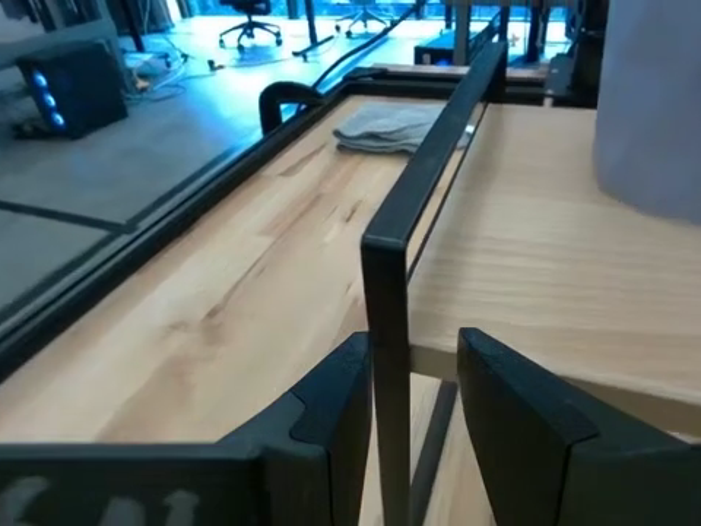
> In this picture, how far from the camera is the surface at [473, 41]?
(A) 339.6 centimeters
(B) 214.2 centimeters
B
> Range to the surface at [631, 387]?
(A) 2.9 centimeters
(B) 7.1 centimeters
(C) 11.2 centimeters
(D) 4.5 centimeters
C
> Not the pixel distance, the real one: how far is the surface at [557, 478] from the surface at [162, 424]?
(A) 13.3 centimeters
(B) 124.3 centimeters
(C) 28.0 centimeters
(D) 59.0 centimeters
C
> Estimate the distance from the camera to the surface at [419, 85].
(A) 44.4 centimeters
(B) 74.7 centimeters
B
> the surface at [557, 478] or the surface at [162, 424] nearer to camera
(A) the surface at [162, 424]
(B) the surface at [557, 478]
B
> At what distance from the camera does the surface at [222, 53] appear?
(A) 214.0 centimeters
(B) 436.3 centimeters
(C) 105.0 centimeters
B
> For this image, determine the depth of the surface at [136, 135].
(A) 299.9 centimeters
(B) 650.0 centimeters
A
